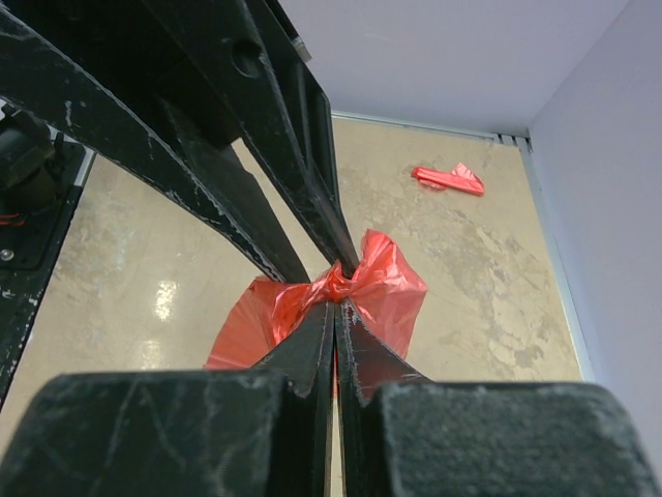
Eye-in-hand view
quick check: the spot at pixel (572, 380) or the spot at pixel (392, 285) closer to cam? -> The spot at pixel (392, 285)
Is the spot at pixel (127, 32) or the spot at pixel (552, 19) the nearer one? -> The spot at pixel (127, 32)
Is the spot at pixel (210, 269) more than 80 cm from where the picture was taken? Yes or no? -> No
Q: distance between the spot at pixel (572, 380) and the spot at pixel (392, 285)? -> 53.9 cm
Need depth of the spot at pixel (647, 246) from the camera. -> 52.8 cm
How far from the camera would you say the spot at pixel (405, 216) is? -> 63.6 cm
